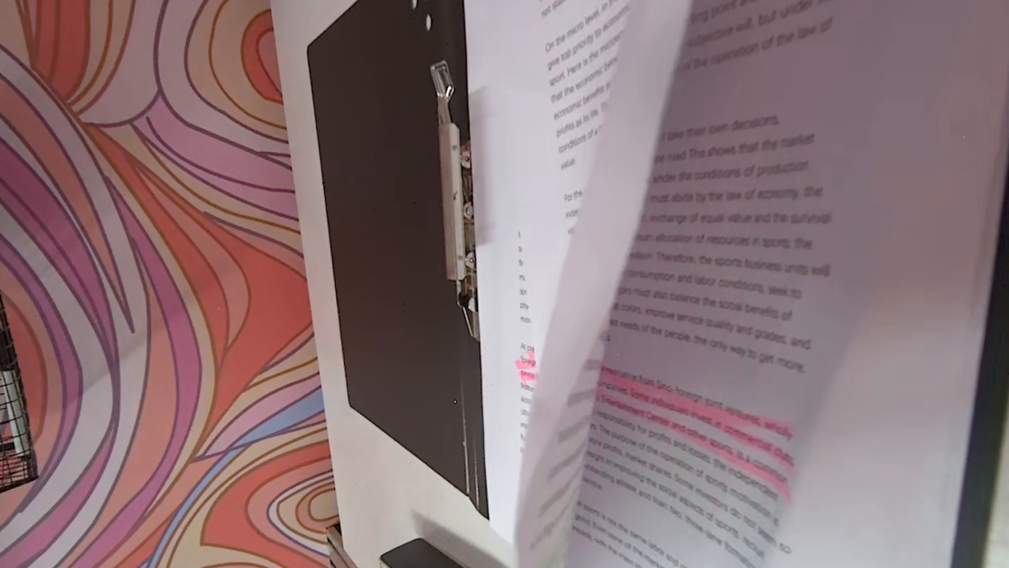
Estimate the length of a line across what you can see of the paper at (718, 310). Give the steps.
True span: about 17.1 cm
Edge pixels: (529, 285), (979, 346)
Apparent span = sqrt((979 - 529)^2 + (346 - 285)^2) = 454 px
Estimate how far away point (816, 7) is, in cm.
14.5
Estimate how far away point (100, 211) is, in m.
0.564
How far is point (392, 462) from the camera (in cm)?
47.7
